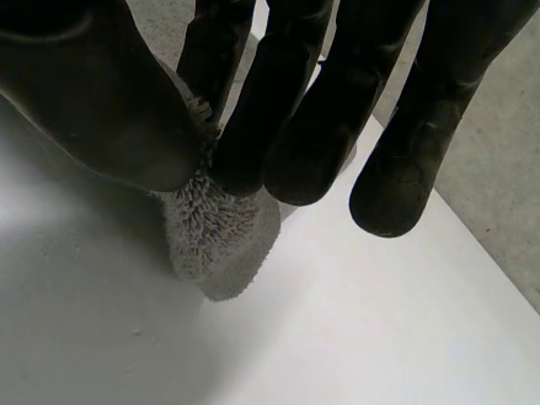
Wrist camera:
- What's the camera depth reading for the surface at (340, 300)?
A. 612 millimeters B. 1316 millimeters C. 284 millimeters
- C
- Looking at this photo, what's the depth of the surface at (397, 348)?
A. 182 millimeters B. 479 millimeters C. 295 millimeters
- C
- Give me the range from the camera to the surface at (517, 56).
A. 1157 millimeters B. 2274 millimeters C. 588 millimeters D. 299 millimeters
- C
- Compare the surface at (3, 315) with the surface at (342, 401): which one is closer to the camera?
A. the surface at (342, 401) B. the surface at (3, 315)
- B
- Between the surface at (39, 383) and the surface at (340, 300), what's the distance?
A. 78 millimeters B. 187 millimeters C. 51 millimeters D. 121 millimeters
- B
- Which is at less depth: the surface at (107, 350) or the surface at (39, 383)?
A. the surface at (107, 350) B. the surface at (39, 383)
- B
